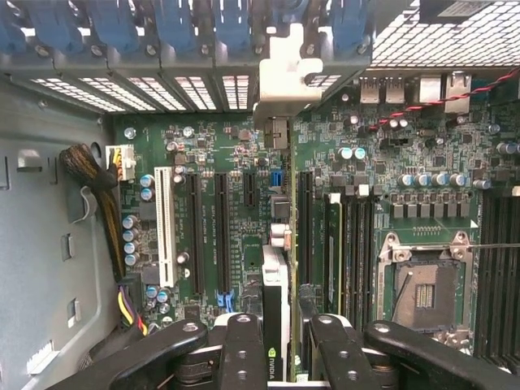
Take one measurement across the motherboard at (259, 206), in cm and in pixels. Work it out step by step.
Physical span ~ 27.7 cm
Edge pixels: (120, 197), (481, 222)
Span in pixels = sqrt((481 - 120)**2 + (222 - 197)**2) = 362 px
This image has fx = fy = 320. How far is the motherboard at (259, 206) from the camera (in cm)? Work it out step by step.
Distance from the camera = focal length * physical span / span in pixels = 320 * 27.7 / 362 = 24.5 cm
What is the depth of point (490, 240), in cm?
24.7
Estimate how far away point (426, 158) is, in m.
0.241
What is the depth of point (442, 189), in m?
0.244
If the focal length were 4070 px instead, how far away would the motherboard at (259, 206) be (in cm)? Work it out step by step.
Distance from the camera = focal length * physical span / span in pixels = 4070 * 27.7 / 362 = 311.4 cm
